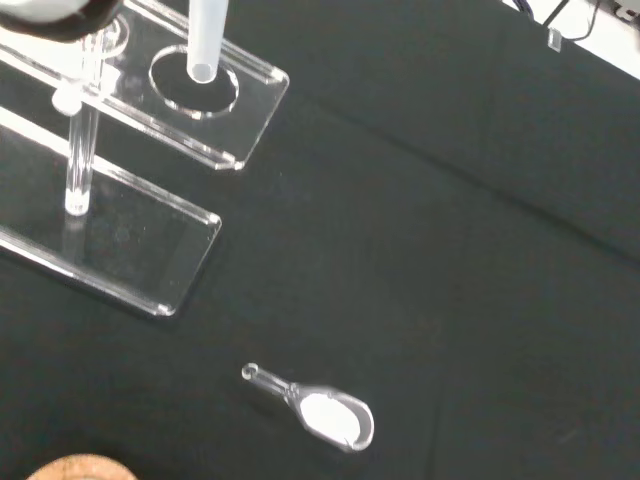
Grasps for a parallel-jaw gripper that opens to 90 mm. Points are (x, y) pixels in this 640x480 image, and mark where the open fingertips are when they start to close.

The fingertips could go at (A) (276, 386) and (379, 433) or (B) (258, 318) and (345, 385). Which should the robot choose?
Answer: A

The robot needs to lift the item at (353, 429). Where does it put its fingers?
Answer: [[282, 378], [375, 441]]

